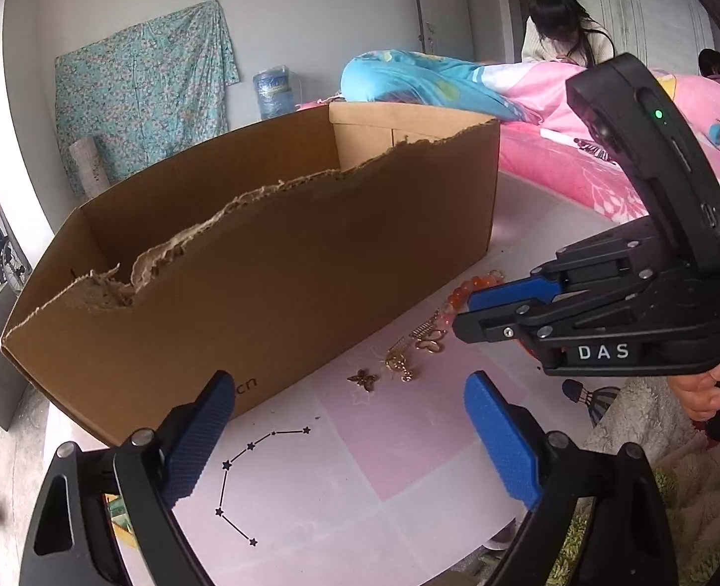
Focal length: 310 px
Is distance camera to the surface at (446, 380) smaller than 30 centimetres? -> Yes.
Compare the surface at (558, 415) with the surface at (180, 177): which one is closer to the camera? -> The surface at (558, 415).
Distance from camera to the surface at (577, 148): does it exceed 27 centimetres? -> Yes.
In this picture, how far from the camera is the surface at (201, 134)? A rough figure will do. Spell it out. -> One hundred sixty-nine centimetres.
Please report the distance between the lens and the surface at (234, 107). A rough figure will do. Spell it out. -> One hundred seventy-one centimetres.
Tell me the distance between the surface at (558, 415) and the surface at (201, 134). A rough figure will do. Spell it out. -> Two hundred twenty-eight centimetres.
